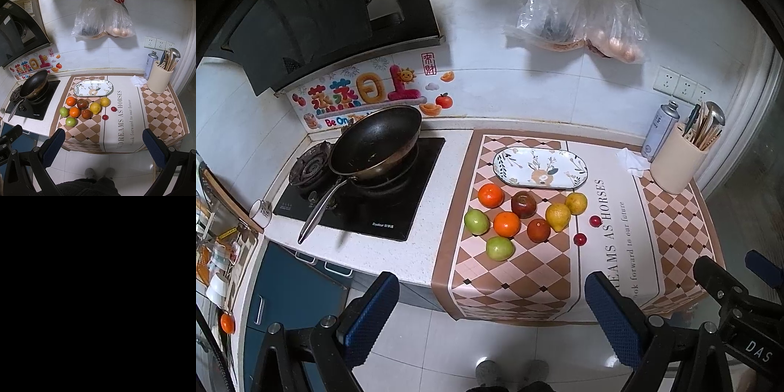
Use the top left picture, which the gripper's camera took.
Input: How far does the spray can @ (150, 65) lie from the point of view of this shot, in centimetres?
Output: 57.0
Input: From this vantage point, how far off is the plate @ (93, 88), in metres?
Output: 0.666
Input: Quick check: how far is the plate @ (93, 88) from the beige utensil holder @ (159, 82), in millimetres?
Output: 461
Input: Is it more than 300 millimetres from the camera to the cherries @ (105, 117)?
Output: Yep
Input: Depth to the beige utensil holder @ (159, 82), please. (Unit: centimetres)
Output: 50.7
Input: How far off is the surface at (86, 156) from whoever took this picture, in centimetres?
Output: 102.6
